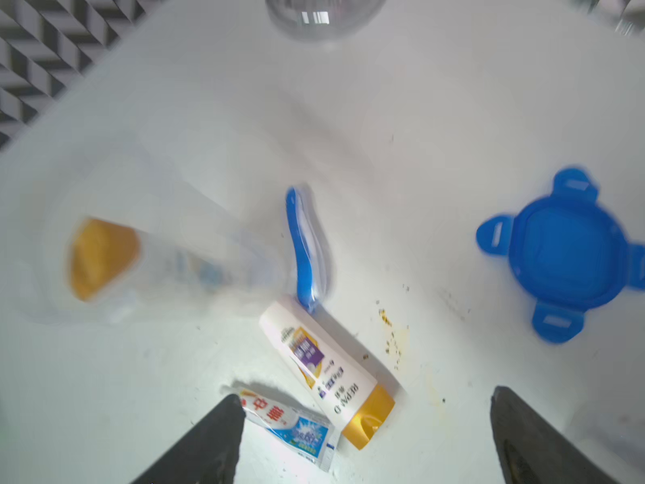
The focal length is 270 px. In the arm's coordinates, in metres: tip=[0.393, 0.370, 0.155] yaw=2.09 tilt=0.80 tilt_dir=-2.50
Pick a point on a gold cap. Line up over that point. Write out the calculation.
Gold cap: pixel (373, 412)
Going straight down, the gripper lands at: (371, 379)
Offset right in the image ≈ 0.001 m
Offset up in the image ≈ -0.020 m
Image right, in the arm's axes = (cos(yaw), sin(yaw)) = (cos(2.09), sin(2.09)) = (-0.496, 0.868)
Image up, in the arm's axes = (-sin(yaw), cos(yaw)) = (-0.868, -0.496)
Move = offset right × image right + offset up × image up = 0.001 × (-0.496, 0.868) + (-0.020) × (-0.868, -0.496) = (0.017, 0.011) m
Goal = tip + move = (0.393, 0.370) + (0.017, 0.011) = (0.410, 0.381) m
Distance to move = √(0.017² + 0.011²) = 0.02025 m
Lined up already (within 0.02 m)? 0.02025 ≥ 0.02, so no
